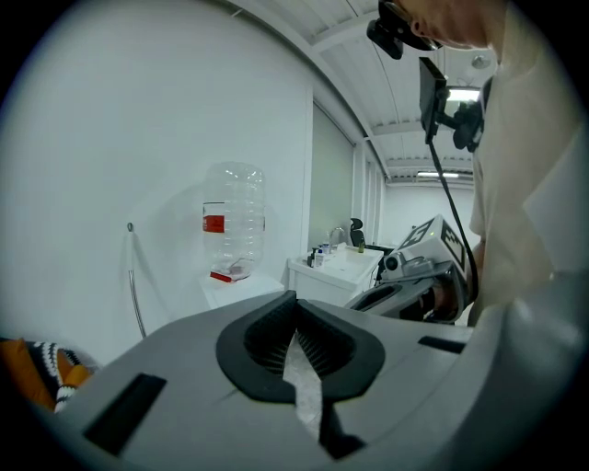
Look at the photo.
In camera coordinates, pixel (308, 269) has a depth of 0.889 m.
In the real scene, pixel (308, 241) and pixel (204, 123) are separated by 1.237 m, point to point.
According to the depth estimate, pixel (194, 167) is 0.511 m from the camera.
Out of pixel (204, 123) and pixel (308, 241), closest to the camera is pixel (204, 123).
